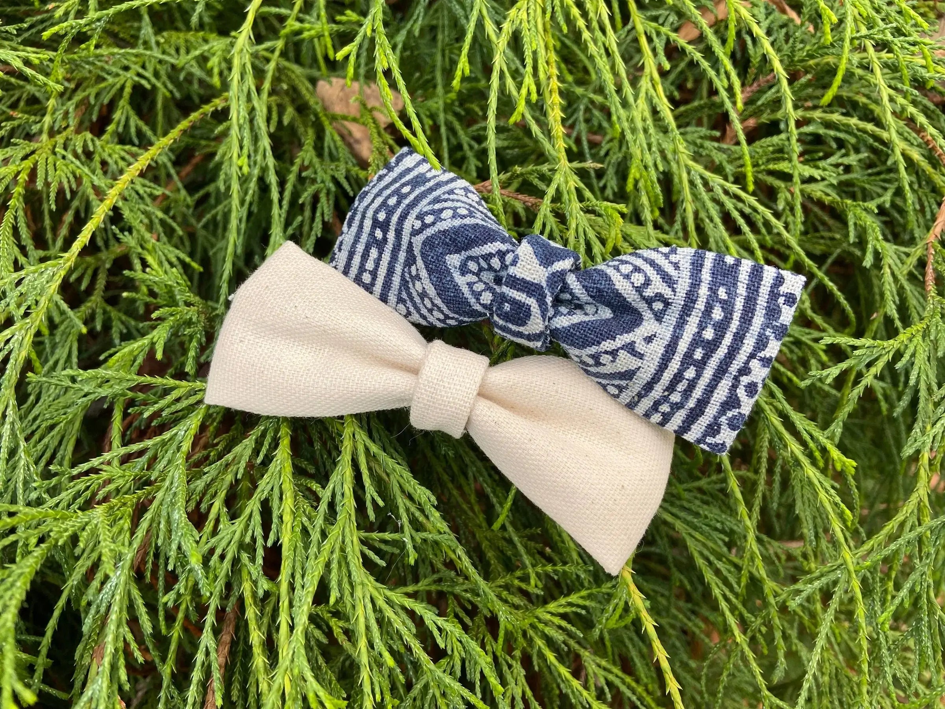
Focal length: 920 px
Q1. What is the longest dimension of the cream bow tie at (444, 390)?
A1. Approx. 10.5 cm

